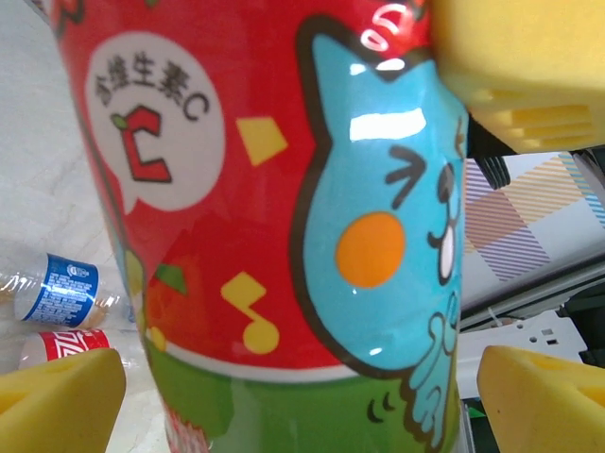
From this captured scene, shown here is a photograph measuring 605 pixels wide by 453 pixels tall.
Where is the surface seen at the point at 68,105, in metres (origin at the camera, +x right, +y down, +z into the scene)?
(-0.292, -0.157, 0.470)

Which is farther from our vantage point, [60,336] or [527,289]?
[527,289]

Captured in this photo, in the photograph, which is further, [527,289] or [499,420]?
[527,289]

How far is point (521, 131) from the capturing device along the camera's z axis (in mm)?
67

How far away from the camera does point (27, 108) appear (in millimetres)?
423

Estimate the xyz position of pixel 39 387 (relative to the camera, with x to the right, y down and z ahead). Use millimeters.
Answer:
(-49, 31, 70)

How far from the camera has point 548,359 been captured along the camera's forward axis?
0.079 m

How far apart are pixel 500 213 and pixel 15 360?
1.860ft

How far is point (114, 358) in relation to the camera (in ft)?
0.296

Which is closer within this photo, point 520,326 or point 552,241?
point 520,326

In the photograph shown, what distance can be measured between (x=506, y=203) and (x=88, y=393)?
0.535 m

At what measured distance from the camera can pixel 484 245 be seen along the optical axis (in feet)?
1.818

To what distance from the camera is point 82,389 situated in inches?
3.02

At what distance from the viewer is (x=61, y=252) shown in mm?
369

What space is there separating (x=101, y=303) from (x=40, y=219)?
0.382ft

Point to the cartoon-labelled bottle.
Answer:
[284,226]

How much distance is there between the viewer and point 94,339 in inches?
11.58

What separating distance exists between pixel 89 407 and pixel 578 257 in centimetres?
61.5
